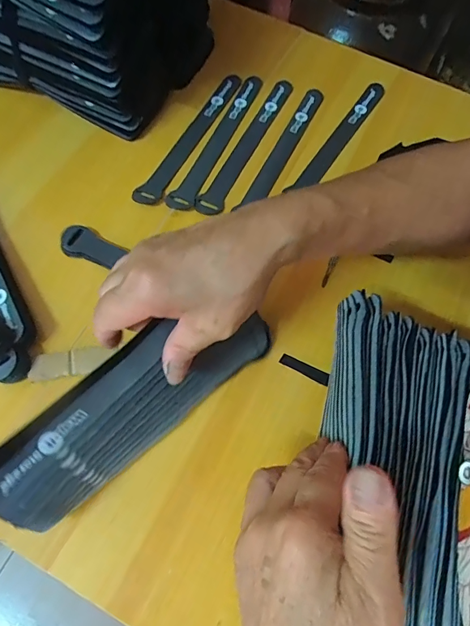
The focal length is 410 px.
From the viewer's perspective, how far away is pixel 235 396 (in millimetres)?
322

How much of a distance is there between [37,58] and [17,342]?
0.853 feet

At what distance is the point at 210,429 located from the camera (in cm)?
31.4

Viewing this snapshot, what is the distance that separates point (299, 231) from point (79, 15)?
24.4 cm

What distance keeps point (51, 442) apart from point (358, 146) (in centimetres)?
56.8

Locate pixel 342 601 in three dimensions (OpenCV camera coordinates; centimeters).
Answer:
(4.2, 11.2, 16.0)

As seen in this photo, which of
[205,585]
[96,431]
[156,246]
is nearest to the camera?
[156,246]

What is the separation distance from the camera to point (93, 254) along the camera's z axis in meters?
0.357

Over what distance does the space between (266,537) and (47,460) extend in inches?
5.17

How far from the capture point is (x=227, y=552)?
0.290 m

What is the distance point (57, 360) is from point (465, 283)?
14.21 inches

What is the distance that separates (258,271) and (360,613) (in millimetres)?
154

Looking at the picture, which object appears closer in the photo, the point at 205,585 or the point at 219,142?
the point at 205,585

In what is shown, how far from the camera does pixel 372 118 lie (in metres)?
0.559

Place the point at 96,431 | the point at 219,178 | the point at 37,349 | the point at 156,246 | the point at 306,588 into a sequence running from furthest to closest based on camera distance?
the point at 219,178 > the point at 37,349 > the point at 96,431 > the point at 156,246 > the point at 306,588

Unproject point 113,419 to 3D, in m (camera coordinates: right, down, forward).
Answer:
(-0.076, 0.066, 0.256)

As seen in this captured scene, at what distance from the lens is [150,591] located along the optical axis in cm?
27.2

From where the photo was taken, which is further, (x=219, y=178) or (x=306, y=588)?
(x=219, y=178)

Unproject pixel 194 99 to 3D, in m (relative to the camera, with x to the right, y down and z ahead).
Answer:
(-0.043, -0.228, 0.440)

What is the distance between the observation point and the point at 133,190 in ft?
1.272

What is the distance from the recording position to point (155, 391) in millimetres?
270

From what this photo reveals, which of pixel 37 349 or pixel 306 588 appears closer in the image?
pixel 306 588

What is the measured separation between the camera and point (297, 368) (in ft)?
1.097
